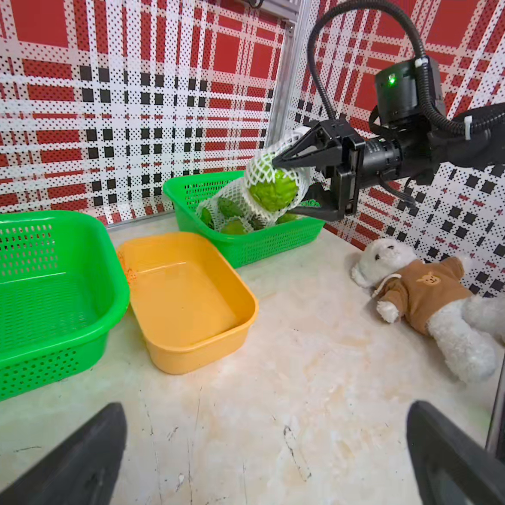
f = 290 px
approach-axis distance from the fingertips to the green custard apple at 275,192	29.6 centimetres
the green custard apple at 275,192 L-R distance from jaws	right 1.2 centimetres
